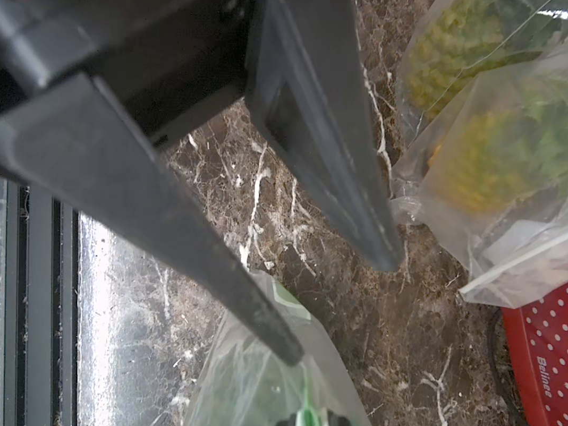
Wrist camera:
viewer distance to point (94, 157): 71 mm
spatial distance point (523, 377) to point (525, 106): 303 mm
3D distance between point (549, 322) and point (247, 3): 428 mm
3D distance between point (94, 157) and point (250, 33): 55 mm
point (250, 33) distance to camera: 103 mm
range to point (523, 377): 398 mm
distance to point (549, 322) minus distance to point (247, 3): 267 mm
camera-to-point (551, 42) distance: 257 mm
